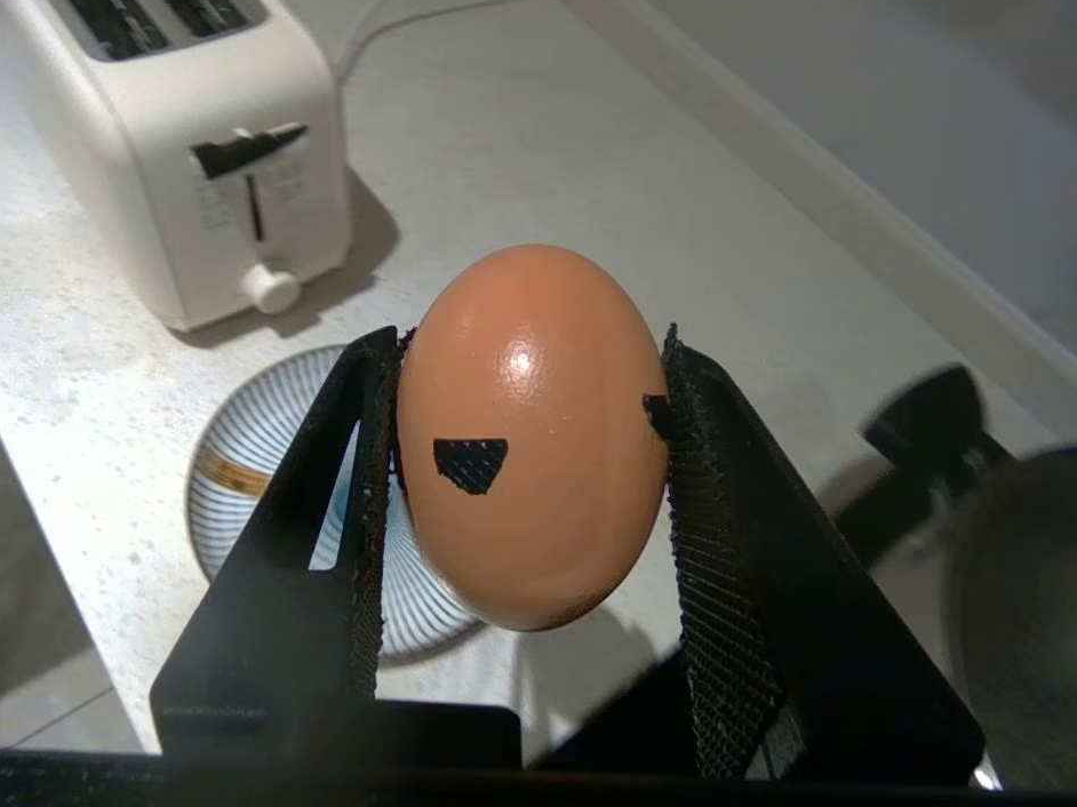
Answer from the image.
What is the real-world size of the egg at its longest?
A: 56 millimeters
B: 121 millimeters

A: 56 millimeters

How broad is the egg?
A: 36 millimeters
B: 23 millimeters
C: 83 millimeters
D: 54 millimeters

A: 36 millimeters

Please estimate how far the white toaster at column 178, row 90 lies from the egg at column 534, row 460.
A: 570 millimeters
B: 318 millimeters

B: 318 millimeters

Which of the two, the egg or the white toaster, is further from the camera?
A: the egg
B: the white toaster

B: the white toaster

